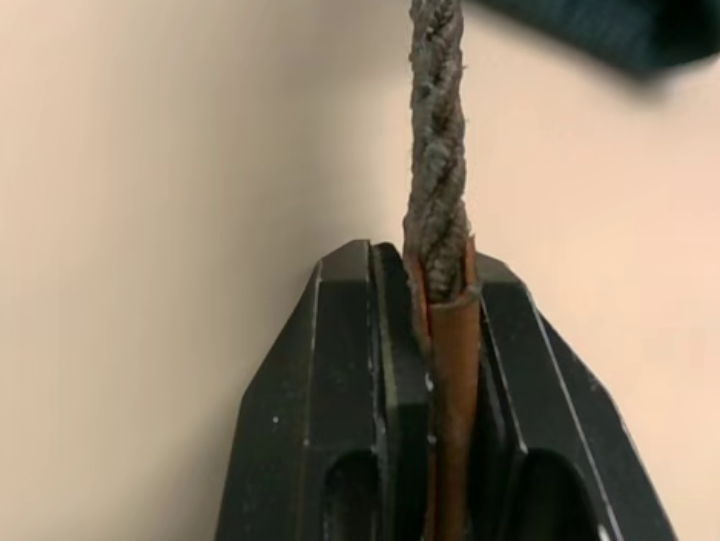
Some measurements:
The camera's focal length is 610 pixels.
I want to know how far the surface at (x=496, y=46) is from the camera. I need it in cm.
13.1 cm
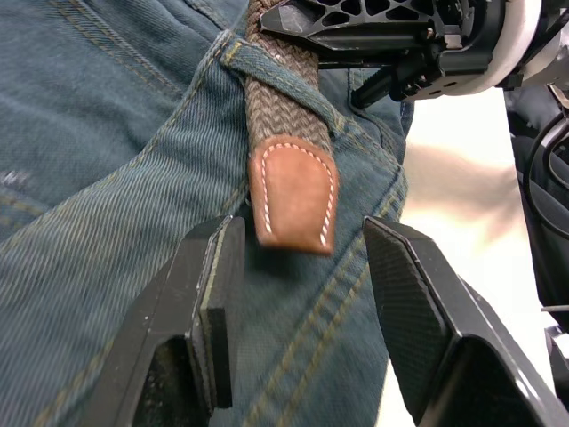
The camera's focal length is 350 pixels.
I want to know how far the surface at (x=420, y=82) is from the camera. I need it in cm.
16.2 cm
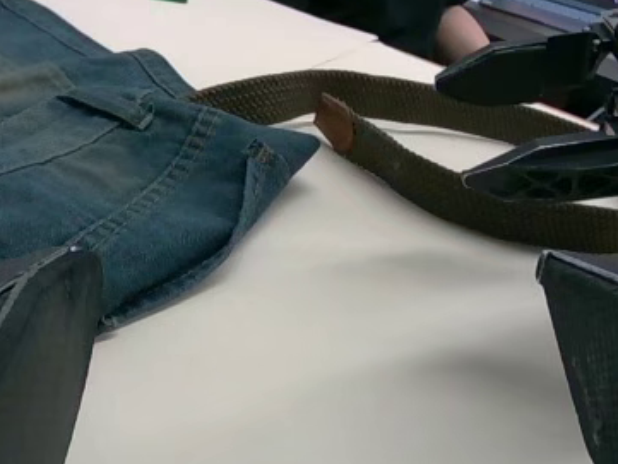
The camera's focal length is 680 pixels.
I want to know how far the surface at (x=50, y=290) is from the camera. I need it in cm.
7.6 cm
